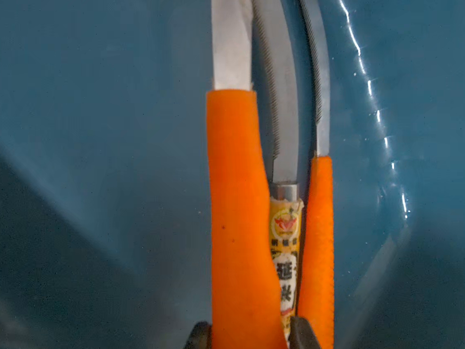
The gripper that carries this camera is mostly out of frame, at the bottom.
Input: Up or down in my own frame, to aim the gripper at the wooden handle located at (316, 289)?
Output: It's down.
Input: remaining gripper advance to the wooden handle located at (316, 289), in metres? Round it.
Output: About 0.06 metres along the axis.
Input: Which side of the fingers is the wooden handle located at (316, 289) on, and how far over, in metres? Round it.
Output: 0.04 metres to the right, approximately.
